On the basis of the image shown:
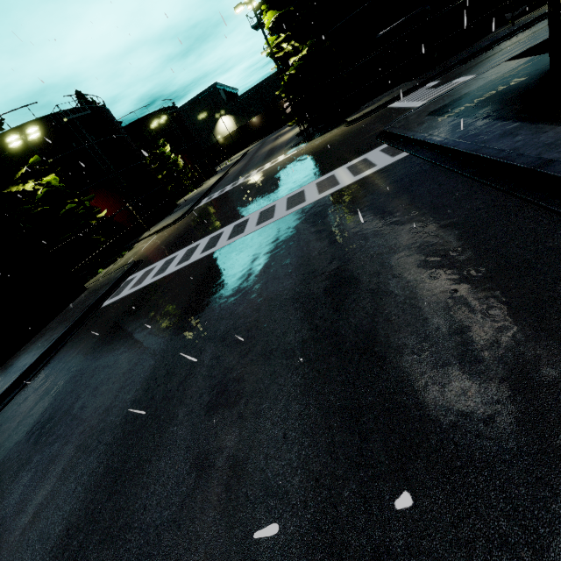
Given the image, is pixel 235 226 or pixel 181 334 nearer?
pixel 181 334

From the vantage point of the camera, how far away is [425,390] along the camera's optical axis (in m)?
3.05

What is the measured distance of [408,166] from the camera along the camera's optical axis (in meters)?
8.46

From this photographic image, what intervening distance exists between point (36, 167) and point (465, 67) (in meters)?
30.2

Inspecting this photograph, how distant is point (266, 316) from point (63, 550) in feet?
14.1

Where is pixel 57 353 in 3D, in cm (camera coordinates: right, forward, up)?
(-857, 1077, -281)

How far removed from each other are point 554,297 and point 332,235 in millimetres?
4640

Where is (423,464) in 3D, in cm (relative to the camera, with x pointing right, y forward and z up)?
(130, 254, -167)

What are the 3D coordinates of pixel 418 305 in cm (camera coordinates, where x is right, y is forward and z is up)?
(198, 403, -36)

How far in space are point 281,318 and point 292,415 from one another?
81.7 inches

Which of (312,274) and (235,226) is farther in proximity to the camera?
(235,226)

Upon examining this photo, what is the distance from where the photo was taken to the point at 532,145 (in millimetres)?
5465

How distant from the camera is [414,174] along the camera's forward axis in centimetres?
777

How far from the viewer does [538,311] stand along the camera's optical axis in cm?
313

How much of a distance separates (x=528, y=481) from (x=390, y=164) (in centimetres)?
925

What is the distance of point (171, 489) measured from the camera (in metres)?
3.61

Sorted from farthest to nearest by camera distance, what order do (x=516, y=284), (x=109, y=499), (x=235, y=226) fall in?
(x=235, y=226) > (x=109, y=499) > (x=516, y=284)

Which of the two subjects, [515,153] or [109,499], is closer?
[109,499]

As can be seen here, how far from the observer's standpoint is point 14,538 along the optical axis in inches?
168

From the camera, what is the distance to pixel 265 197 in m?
14.9

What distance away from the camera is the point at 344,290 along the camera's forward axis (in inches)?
203

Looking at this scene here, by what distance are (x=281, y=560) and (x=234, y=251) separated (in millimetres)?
8636

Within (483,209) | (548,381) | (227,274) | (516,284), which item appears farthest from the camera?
(227,274)
